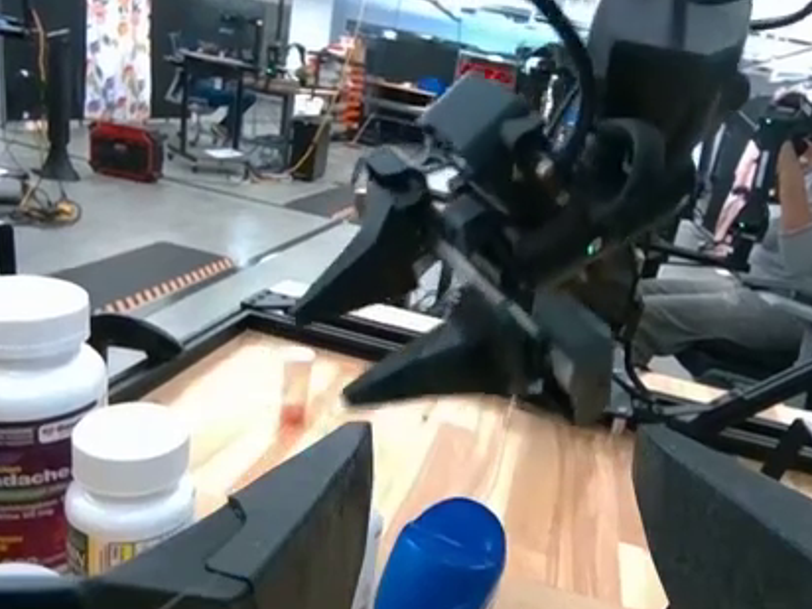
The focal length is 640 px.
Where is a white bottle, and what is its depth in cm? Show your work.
Position in the image: (131, 493)
Opposite edges: (69, 488), (194, 488)
Size in the image = 194 - 69 = 125 px
True size: about 4.7 cm
Depth = focal length * true size / size in the image = 640 * 4.7 / 125 = 24.1 cm
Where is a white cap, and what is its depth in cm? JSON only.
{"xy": [16, 316], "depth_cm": 24.9}
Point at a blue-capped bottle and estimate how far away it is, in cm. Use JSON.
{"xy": [446, 562], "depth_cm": 22.1}
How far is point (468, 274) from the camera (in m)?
0.278
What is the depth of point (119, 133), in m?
4.429
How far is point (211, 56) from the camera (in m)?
4.824
